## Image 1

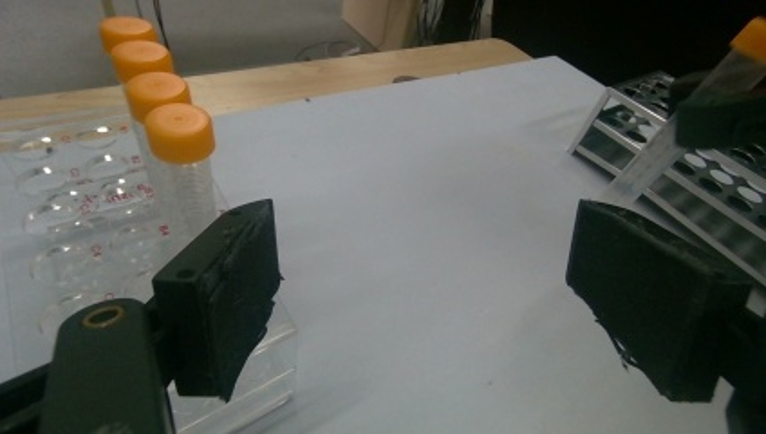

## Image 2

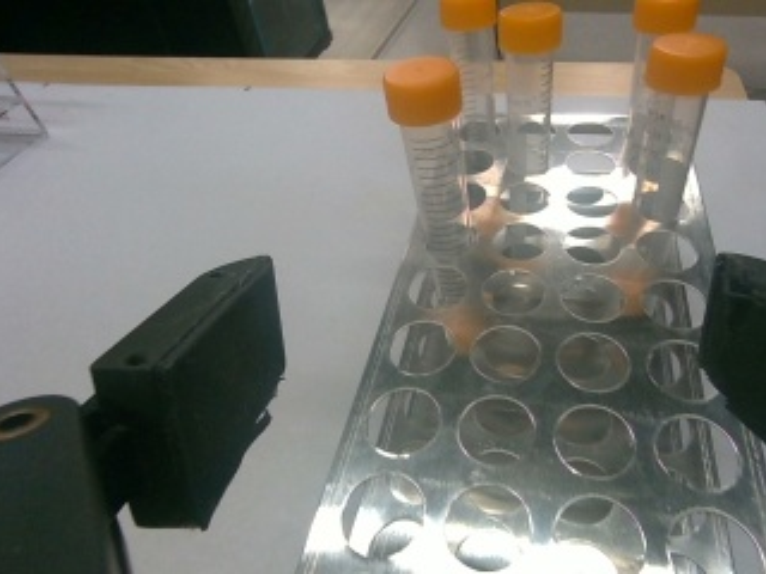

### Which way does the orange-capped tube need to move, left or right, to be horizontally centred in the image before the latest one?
Right

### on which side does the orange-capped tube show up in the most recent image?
Right

